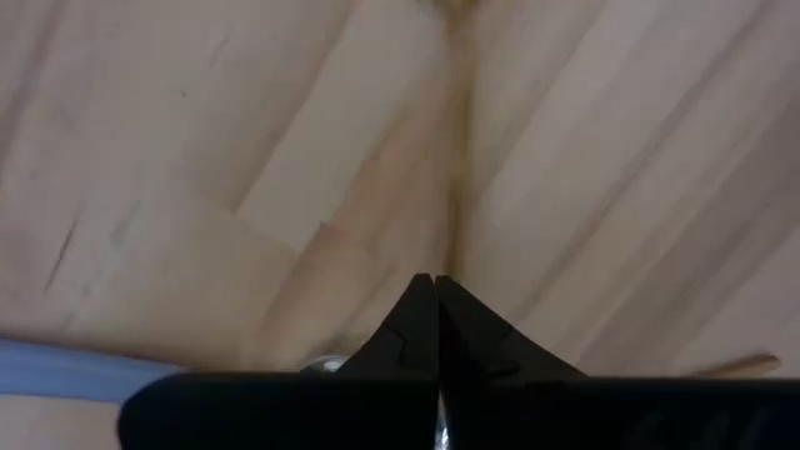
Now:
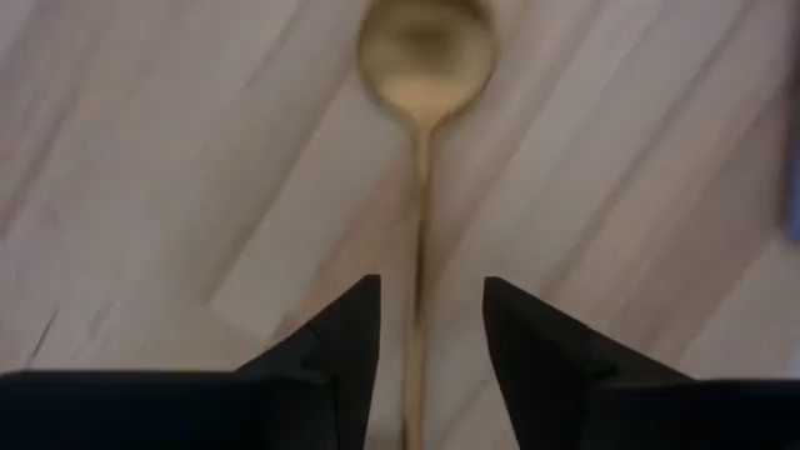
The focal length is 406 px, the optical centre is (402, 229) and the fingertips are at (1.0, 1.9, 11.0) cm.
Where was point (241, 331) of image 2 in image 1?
[269, 239]
